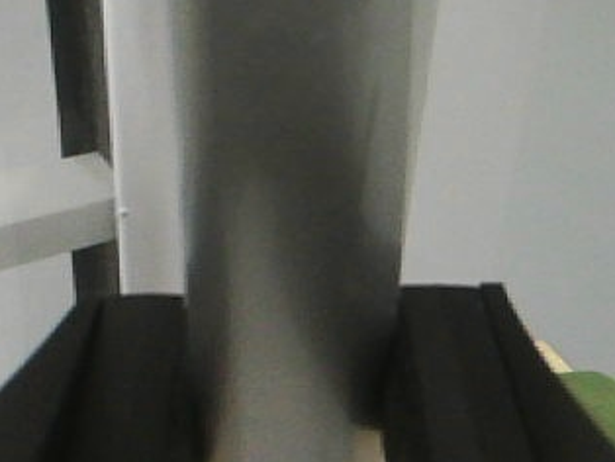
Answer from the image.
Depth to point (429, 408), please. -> 9.1 centimetres
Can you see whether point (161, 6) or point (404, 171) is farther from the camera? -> Point (161, 6)
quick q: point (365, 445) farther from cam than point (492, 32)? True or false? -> False
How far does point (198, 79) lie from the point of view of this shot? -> 8.5 centimetres
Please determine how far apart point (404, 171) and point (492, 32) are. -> 17.0 centimetres
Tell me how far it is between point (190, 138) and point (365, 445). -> 4.1 centimetres
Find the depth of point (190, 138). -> 9.0 centimetres
